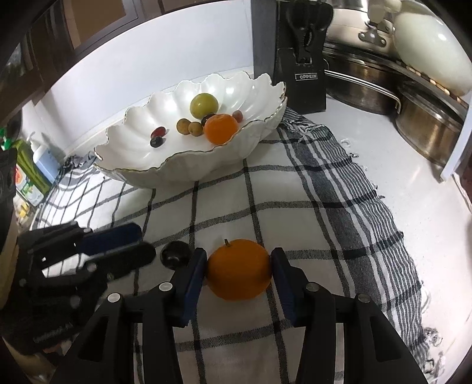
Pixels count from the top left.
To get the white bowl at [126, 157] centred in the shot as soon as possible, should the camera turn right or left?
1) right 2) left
2
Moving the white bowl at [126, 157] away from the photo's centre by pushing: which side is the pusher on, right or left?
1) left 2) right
2
